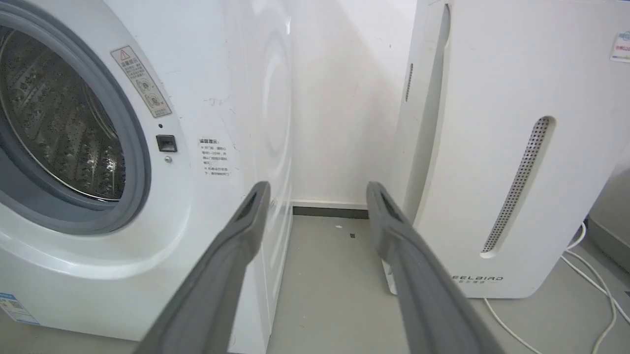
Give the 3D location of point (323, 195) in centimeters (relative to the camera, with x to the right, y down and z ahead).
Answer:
(3.5, 7.7, 92.4)

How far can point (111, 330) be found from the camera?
19.45 inches

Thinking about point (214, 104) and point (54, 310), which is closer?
point (214, 104)

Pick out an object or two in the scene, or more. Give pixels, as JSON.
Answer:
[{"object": "white cable", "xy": [596, 273]}]

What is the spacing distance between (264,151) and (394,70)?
20.14 inches

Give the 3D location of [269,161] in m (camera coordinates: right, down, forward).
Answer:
(-0.083, -0.026, 0.457)

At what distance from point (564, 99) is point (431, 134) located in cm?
20.4

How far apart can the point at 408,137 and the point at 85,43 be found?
53.8 cm

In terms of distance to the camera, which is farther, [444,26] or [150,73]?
[444,26]

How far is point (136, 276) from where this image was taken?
0.395 metres

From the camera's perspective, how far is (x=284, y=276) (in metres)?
0.717

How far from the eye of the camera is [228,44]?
9.26 inches

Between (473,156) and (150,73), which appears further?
(473,156)

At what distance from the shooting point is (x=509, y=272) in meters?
0.572

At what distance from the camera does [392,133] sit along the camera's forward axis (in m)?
0.785

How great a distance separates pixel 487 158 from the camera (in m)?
0.429

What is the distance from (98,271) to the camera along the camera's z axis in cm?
41.3

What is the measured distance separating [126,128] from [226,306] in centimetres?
32.5
